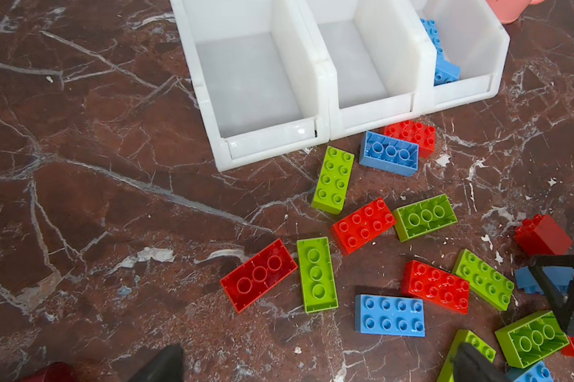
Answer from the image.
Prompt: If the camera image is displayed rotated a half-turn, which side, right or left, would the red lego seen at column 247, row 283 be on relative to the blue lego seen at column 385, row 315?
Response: right

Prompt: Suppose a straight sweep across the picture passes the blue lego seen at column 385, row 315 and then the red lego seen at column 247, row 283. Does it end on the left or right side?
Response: left

